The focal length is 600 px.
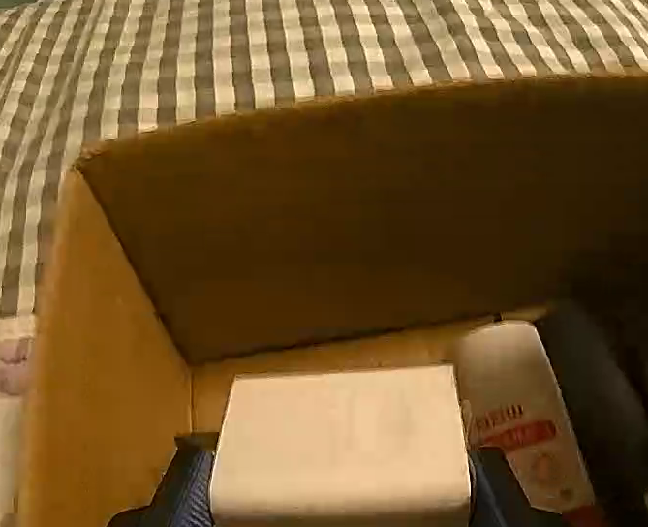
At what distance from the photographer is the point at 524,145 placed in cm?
15.3

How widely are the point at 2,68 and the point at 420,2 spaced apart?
259mm

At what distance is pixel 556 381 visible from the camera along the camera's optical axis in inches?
7.09

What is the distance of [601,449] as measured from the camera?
0.18m

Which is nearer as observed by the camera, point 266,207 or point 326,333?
point 266,207

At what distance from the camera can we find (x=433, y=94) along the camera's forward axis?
0.452 feet

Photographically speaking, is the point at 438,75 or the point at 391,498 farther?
the point at 438,75

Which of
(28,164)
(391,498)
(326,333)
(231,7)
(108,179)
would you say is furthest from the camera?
(231,7)

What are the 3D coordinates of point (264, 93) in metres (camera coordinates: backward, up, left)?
(-0.271, 0.080, 0.028)

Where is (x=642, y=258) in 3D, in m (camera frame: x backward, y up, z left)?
(-0.202, 0.004, -0.120)

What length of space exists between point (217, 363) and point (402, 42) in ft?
0.60

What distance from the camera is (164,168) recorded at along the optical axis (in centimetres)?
14.2

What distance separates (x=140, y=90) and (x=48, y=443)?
222 mm

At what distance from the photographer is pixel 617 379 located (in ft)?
0.61

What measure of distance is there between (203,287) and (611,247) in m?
0.14

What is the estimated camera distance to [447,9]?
0.30m

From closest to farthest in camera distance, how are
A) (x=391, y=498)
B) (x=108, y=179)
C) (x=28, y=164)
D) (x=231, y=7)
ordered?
(x=391, y=498) < (x=108, y=179) < (x=28, y=164) < (x=231, y=7)

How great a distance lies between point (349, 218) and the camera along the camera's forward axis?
16.8cm

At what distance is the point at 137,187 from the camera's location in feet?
0.48

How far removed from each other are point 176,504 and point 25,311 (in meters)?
0.17

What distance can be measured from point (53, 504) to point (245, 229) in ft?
0.30

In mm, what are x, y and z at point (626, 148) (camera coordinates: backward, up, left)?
(-158, 35, -88)

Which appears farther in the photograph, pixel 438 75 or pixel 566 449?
pixel 438 75
